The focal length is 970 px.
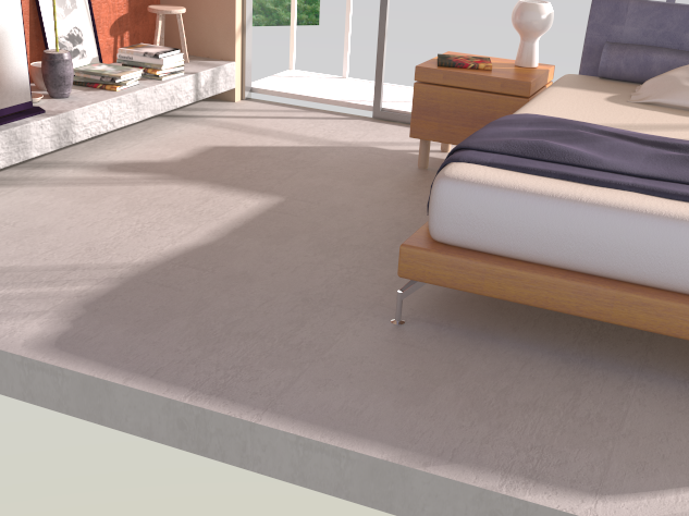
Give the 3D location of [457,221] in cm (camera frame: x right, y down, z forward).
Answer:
(39, -13, 335)

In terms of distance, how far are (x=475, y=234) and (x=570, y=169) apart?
0.43 metres

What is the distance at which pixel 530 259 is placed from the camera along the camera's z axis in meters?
3.30

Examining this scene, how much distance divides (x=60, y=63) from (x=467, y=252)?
9.28ft

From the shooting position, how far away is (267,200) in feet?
15.5

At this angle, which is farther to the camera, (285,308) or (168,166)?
(168,166)

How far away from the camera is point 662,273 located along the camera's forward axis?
3.11m

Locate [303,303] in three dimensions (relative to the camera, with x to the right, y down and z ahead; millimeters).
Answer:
(-156, 171, 3647)

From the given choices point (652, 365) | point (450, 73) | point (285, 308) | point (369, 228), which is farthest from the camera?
point (450, 73)

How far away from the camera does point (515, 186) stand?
3.27m

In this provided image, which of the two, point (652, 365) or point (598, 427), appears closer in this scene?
point (598, 427)

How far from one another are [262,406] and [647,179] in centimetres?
156

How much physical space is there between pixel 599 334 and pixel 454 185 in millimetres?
797

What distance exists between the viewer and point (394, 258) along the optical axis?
412cm

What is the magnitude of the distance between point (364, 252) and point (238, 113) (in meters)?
2.46

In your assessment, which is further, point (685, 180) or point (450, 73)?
point (450, 73)

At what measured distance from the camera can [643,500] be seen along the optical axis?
258 cm

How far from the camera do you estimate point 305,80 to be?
7059 mm

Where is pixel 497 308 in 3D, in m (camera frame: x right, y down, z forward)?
(0.59, 0.19, 3.70)

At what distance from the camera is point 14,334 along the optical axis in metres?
3.28

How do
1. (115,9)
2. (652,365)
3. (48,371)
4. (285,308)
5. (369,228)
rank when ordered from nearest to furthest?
(48,371)
(652,365)
(285,308)
(369,228)
(115,9)

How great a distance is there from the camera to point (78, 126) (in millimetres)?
5137

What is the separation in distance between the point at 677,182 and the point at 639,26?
2.02 metres
